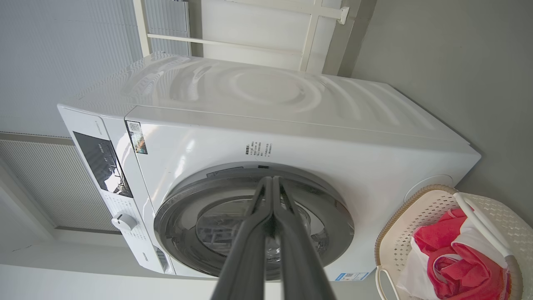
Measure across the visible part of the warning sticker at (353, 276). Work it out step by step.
Actual span ~ 10.8 cm
Edges: (337, 276), (366, 276)
Apparent span = 366 - 337 = 29 px
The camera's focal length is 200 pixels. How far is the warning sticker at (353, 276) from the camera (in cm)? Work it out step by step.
Distance from the camera = focal length * actual span / apparent span = 200 * 10.8 / 29 = 74.5 cm
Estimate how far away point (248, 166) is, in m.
0.418
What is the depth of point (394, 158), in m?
0.413
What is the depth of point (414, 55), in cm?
65.9
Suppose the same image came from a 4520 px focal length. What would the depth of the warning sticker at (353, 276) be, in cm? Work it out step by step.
Distance from the camera = focal length * actual span / apparent span = 4520 * 10.8 / 29 = 1683.3 cm
